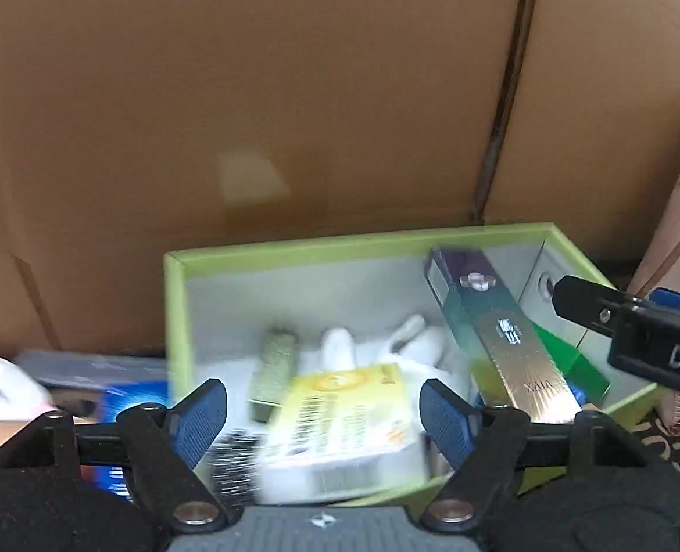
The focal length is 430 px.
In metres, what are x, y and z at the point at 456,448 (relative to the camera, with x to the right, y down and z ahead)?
(0.031, 0.045, 0.104)

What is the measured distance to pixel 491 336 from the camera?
0.675ft

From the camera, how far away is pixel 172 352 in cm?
17.1

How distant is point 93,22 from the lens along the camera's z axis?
6.36 inches

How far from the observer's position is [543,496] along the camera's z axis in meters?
0.06

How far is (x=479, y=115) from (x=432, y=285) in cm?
12.1

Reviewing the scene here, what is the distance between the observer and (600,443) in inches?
3.14

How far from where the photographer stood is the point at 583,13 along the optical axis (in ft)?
0.75

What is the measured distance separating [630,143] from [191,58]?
1.170 feet

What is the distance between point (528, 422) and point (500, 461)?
0.03 meters

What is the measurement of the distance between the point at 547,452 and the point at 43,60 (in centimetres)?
26.3

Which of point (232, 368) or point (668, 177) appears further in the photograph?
point (668, 177)

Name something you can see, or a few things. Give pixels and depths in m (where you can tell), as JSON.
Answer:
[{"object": "lime-green open box", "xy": [357, 239], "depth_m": 0.265}, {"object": "yellow packet", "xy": [346, 429]}, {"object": "long purple-to-silver carton", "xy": [496, 329], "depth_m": 0.211}, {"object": "small olive box", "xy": [275, 370], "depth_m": 0.252}]

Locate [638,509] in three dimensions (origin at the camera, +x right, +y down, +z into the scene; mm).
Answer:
(48, 37, 49)

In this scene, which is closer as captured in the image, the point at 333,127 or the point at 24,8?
the point at 24,8

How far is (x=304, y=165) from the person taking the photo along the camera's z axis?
253mm

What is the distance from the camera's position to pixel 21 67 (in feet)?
0.52

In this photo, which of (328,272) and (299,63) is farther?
(328,272)
